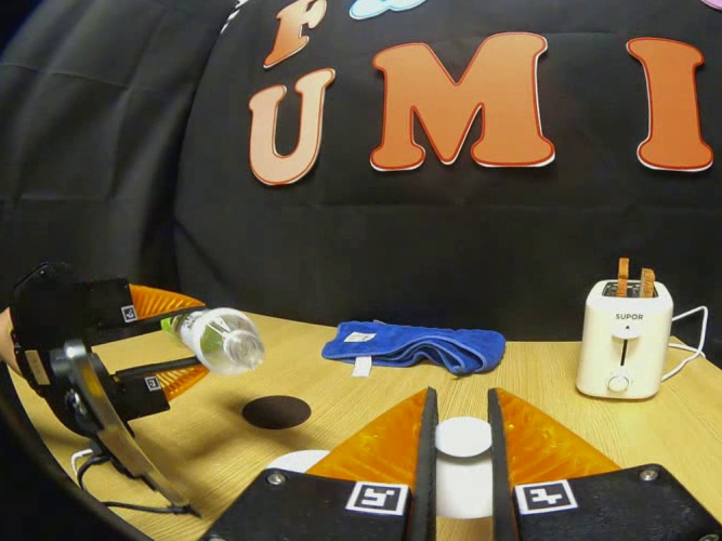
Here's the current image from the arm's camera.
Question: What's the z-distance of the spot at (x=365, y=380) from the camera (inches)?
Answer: 21.7 in

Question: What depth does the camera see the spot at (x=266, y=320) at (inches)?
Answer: 36.2 in

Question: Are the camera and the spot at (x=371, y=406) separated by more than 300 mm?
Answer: Yep

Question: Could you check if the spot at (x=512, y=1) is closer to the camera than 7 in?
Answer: Nope

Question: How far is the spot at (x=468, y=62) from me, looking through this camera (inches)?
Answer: 20.9 in

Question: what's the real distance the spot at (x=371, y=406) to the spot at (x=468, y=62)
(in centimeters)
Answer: 69.8 cm

